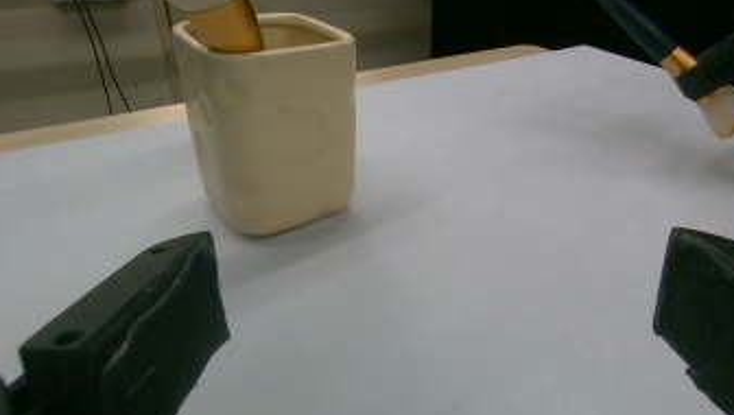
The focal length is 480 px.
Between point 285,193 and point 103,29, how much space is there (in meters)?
1.267

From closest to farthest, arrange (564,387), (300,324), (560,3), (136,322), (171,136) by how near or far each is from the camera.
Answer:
(136,322) → (564,387) → (300,324) → (171,136) → (560,3)

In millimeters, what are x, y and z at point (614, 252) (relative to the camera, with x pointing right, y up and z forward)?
(151, -27, 279)

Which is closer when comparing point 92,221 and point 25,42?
point 92,221

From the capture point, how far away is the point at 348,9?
1.659 meters

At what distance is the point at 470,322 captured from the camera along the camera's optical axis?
9.09 inches

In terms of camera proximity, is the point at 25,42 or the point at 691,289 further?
the point at 25,42

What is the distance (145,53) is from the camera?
1.353 metres

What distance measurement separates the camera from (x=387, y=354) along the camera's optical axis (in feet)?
0.701

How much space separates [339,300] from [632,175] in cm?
26.0

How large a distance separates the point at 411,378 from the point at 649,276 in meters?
0.157

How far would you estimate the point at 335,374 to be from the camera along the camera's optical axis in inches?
8.05

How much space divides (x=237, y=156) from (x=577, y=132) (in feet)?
1.050

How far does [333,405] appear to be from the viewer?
0.192 metres

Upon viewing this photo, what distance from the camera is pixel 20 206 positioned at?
311 millimetres

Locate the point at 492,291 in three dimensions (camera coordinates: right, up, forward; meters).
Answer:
(0.067, -0.045, 0.249)

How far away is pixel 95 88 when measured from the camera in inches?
51.63

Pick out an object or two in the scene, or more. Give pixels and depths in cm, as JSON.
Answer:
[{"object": "brush", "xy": [658, 44], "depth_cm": 34.0}]
